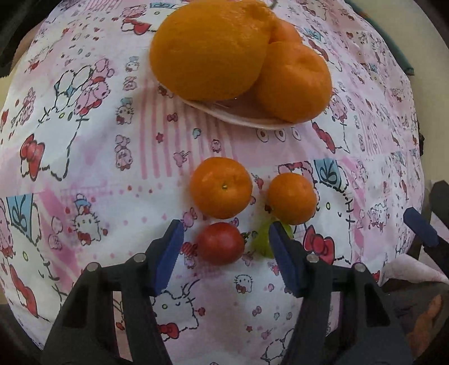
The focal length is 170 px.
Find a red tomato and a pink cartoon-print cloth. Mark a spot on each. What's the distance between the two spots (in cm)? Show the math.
Red tomato: pixel (220, 242), depth: about 11.3 cm
Pink cartoon-print cloth: pixel (100, 150), depth: about 10.8 cm
Difference in the image plane: about 11.6 cm
Depth difference = 11.3 - 10.8 = 0.5 cm
Total distance = sqrt(difference in the image plane^2 + depth difference^2) = sqrt(11.6^2 + 0.5^2) = 11.6 cm
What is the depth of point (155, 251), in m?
0.076
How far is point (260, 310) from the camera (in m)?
0.120
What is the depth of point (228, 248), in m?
0.113
